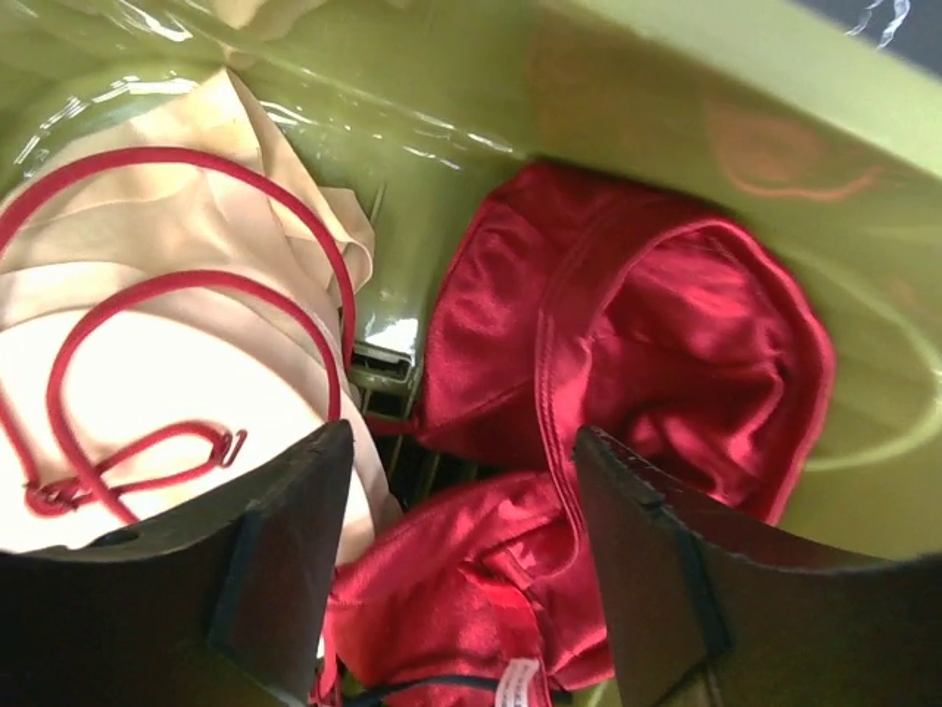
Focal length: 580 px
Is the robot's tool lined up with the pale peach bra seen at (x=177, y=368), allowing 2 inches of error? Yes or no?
no
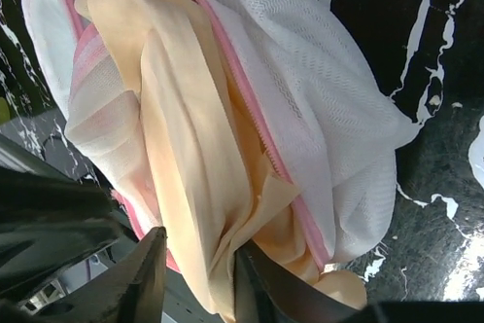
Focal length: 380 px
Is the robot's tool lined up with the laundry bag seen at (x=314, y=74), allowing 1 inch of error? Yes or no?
no
